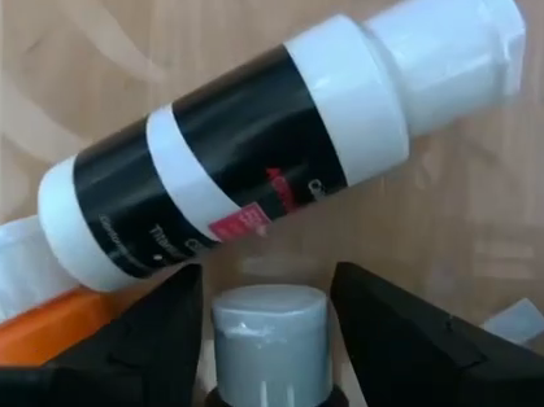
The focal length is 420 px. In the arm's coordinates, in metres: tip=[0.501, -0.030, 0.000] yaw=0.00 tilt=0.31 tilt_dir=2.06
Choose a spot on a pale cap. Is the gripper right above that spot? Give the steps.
Pale cap: pixel (264, 336)
Going straight down, the gripper lands at: (267, 277)
Offset right in the picture ≈ 0.001 m
Offset up in the picture ≈ -0.007 m
Picture right, in the arm's axes = (cos(yaw), sin(yaw)) = (cos(0.00), sin(0.00)) = (1.000, 0.000)
Picture up, in the arm's axes = (-sin(yaw), cos(yaw)) = (0.000, 1.000)
Move = offset right × picture right + offset up × picture up = 0.001 × (1.000, 0.000) + (-0.007) × (0.000, 1.000) = (0.001, -0.007) m
New position = tip + move = (0.501, -0.030) + (0.001, -0.007) = (0.502, -0.037) m
Distance to move = √(0.001² + (-0.007)²) = 0.007 m
Lined up (within 0.02 m)? 0.007 < 0.02, so yes
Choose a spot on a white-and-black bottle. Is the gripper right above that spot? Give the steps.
White-and-black bottle: pixel (238, 161)
Going straight down, the gripper lands at: (267, 277)
Offset right in the picture ≈ -0.003 m
Offset up in the picture ≈ 0.029 m
Picture right, in the arm's axes = (cos(yaw), sin(yaw)) = (cos(0.00), sin(0.00)) = (1.000, 0.000)
Picture up, in the arm's axes = (-sin(yaw), cos(yaw)) = (0.000, 1.000)
Move = offset right × picture right + offset up × picture up = -0.003 × (1.000, 0.000) + 0.029 × (0.000, 1.000) = (-0.003, 0.029) m
New position = tip + move = (0.501, -0.030) + (-0.003, 0.029) = (0.498, -0.001) m
Distance to move = √((-0.003)² + 0.029²) = 0.029 m
Lined up (within 0.02 m)? 0.029 ≥ 0.02, so no
